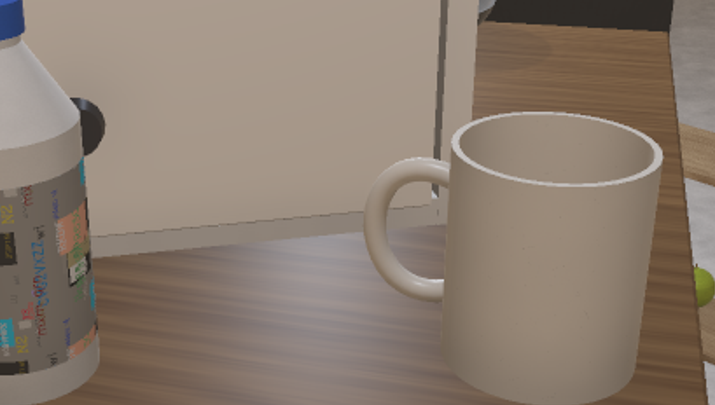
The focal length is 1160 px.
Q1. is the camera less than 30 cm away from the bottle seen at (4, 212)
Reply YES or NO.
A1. NO.

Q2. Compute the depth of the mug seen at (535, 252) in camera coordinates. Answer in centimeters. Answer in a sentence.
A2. It's about 44.8 cm away.

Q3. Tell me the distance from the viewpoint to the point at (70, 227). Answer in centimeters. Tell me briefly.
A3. Depth: 44.9 cm.

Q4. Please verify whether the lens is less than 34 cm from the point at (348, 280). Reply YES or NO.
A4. NO.

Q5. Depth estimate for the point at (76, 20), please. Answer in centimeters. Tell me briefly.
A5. Roughly 52.0 cm.

